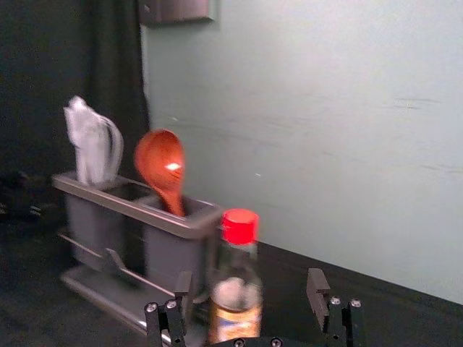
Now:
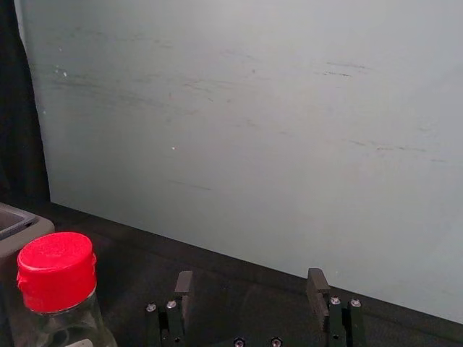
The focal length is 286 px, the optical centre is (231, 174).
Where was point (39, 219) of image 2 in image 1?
[216, 205]
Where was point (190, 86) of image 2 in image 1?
[273, 123]
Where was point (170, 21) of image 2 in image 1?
[257, 74]
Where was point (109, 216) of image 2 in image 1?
hidden
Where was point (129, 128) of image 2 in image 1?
[222, 158]
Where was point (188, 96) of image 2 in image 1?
[271, 131]
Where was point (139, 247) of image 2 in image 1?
hidden
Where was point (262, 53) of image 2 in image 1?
[335, 94]
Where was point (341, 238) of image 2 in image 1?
[418, 258]
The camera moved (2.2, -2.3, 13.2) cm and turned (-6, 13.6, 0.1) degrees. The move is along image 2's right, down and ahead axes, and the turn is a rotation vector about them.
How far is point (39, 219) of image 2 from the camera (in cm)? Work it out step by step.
In image 1: (216, 205)
Lens distortion: small
Without the rotation = (216, 205) rotated by (6, -13.6, -0.1) degrees = (146, 176)
Parallax in x = 146 − 39 = 107 px
Pixels from centre = 146 − 231 = -85 px
Depth = (focal length × move right − pixels from centre × move ahead) / parallax = (286 × 2.2 − (-85) × 13.2) / 107 = (629.2 − (-1122)) / 107 = 1751.2 / 107 = 16.4 cm
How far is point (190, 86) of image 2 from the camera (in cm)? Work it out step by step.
In image 1: (273, 123)
Lens distortion: small
Without the rotation = (273, 123) rotated by (6, -13.6, -0.1) degrees = (205, 92)
Parallax in x = 205 − 190 = 15 px
Pixels from centre = 205 − 231 = -26 px
Depth = (focal length × move right − pixels from centre × move ahead) / parallax = (286 × 2.2 − (-26) × 13.2) / 15 = (629.2 − (-343.2)) / 15 = 972.4 / 15 = 64.8 cm
